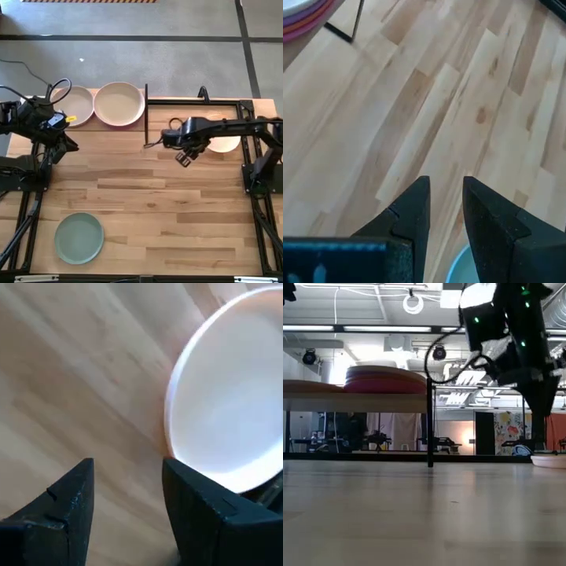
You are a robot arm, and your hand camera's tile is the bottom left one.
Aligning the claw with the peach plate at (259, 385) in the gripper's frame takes 140 millimetres right and 4 millimetres up.
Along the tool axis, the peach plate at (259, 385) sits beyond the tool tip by 154 millimetres.
